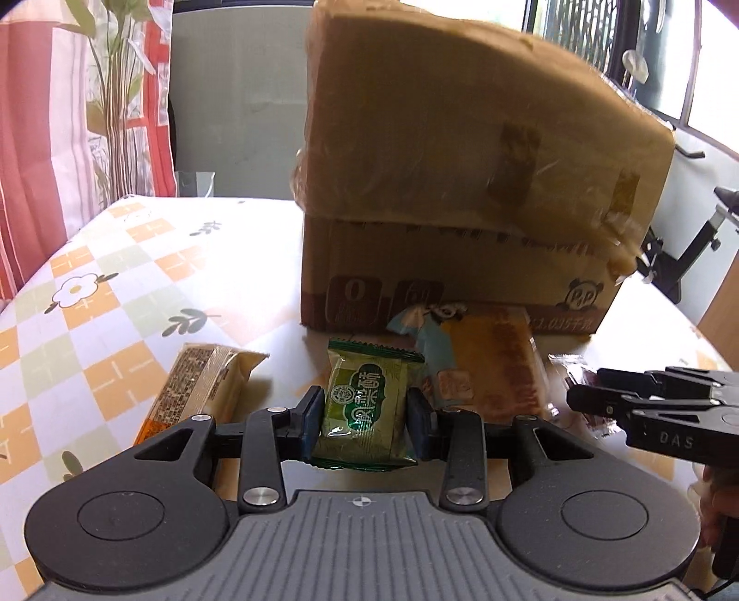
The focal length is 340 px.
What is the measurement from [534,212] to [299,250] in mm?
235

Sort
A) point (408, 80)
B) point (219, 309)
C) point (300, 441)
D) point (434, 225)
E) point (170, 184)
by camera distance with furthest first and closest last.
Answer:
point (170, 184), point (219, 309), point (434, 225), point (408, 80), point (300, 441)

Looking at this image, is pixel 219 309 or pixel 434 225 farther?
pixel 219 309

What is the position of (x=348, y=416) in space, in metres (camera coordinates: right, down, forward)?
(-0.006, 0.041, 0.131)

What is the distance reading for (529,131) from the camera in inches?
6.66

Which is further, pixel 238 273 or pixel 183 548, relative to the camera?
pixel 238 273

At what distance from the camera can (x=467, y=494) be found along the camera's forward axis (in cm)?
6.2

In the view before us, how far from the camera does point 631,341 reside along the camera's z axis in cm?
30.5

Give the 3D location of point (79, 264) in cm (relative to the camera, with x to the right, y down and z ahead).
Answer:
(-31.4, -5.4, 28.4)

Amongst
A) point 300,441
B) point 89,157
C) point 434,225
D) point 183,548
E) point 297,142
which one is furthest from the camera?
point 297,142

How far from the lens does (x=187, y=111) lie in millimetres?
1081

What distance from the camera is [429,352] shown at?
0.18 meters

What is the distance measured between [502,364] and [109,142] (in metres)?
0.63

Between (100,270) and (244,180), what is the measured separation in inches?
47.12

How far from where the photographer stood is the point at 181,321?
0.24m

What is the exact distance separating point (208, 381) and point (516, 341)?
179 millimetres

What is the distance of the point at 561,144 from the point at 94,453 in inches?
13.45

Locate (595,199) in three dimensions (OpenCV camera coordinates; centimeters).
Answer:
(16.9, -8.2, 20.1)

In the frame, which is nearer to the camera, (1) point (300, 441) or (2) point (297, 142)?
(1) point (300, 441)

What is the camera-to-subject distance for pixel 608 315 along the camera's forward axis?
1.125 feet

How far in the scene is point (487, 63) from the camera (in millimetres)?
143

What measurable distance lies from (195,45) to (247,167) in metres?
0.60

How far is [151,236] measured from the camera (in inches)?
13.61
